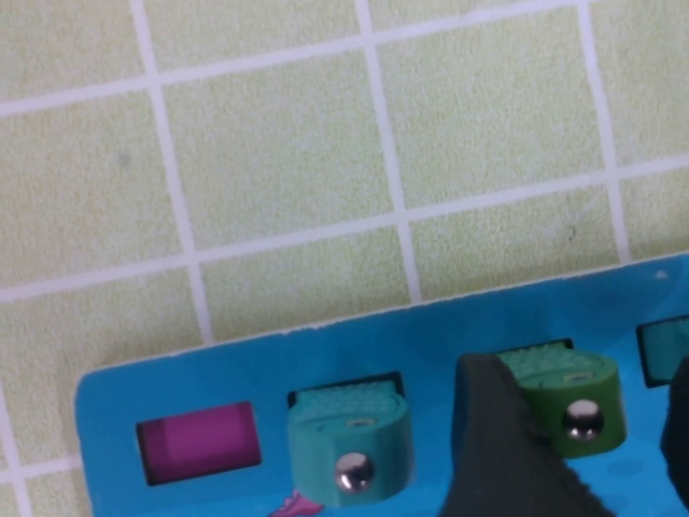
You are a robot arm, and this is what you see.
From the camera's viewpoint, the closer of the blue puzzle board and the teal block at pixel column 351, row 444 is the teal block.
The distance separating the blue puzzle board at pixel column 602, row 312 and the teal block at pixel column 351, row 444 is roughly 6.6 centimetres.
